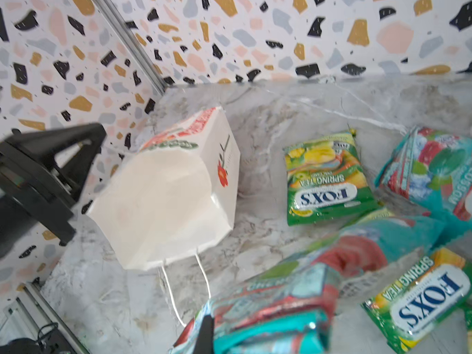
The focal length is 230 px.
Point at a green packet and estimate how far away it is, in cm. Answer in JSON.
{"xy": [420, 299], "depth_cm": 28.7}
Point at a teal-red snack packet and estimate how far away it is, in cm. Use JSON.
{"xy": [466, 178], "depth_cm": 31.2}
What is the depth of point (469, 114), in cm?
38.0
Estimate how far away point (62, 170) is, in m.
0.244
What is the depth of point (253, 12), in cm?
52.5
